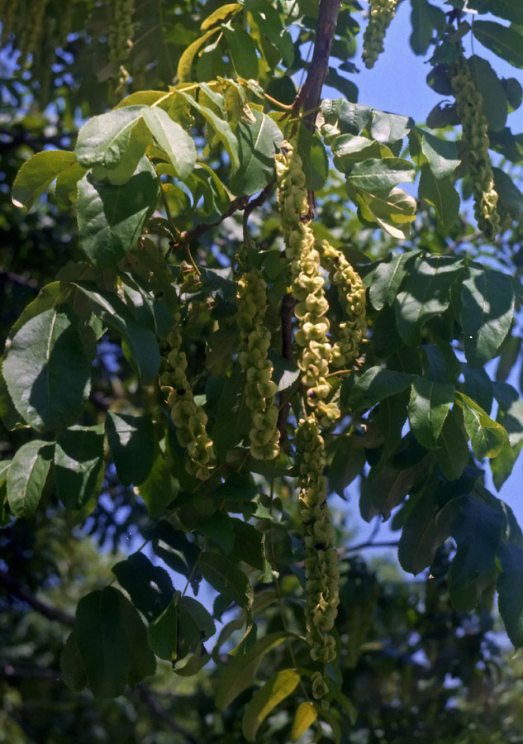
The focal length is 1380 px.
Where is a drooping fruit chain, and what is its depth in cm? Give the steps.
Location: (258, 365)
Edges: (248, 271), (266, 458)
Span in the image = √((266 - 248)² + (458 - 271)²) = 188 px
True span ≈ 16.5 cm
Depth = focal length · true span / span in the image = 1380 · 16.5 / 188 = 121.1 cm
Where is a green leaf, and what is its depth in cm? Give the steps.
Location: (473, 550)
Edges: (463, 609), (482, 501)
Span in the image = √((482 - 463)² + (609 - 501)²) = 110 px
True span ≈ 10.3 cm
Depth = focal length · true span / span in the image = 1380 · 10.3 / 110 = 129.2 cm
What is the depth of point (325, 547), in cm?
117.6
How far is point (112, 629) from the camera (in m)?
1.265
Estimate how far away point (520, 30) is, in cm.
160.1
